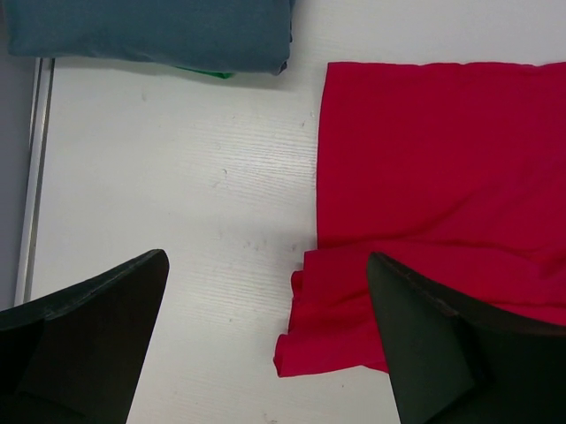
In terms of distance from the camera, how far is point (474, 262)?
1.053 ft

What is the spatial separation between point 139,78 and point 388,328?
1.118ft

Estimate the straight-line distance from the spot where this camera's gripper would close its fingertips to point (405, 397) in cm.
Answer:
7.3

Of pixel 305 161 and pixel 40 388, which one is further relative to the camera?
pixel 305 161

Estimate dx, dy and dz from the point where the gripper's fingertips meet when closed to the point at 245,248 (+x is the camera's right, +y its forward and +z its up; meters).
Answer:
(-0.029, 0.204, -0.015)

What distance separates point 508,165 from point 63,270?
46.5cm

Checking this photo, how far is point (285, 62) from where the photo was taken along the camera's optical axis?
0.935ft

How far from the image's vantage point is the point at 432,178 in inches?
12.86

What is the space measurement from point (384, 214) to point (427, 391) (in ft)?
0.830

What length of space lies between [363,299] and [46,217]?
1.128ft

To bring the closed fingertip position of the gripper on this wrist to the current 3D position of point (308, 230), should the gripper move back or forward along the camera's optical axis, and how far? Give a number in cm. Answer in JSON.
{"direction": "forward", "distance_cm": 19.7}

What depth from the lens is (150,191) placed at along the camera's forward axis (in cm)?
35.7

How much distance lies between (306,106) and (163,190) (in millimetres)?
168

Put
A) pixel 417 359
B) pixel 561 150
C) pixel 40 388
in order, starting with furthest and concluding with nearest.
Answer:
1. pixel 561 150
2. pixel 417 359
3. pixel 40 388

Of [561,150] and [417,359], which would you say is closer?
[417,359]

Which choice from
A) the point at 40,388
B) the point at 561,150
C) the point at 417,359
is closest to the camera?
the point at 40,388

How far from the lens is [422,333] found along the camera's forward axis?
0.314ft

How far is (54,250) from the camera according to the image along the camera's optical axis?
1.220 feet

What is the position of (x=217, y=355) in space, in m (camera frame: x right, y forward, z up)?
(-0.065, 0.365, -0.147)

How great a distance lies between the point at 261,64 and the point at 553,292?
340 millimetres

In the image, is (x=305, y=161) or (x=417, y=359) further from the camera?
(x=305, y=161)

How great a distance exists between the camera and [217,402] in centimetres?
36.9

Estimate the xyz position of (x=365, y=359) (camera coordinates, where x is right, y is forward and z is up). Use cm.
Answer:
(8.2, 32.6, -13.5)

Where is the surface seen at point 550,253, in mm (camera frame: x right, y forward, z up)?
(256, 322, -34)

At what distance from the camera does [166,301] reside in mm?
365

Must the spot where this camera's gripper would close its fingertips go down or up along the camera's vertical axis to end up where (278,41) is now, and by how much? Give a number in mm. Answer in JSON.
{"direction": "up", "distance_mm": 153}

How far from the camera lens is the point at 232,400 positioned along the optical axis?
368mm
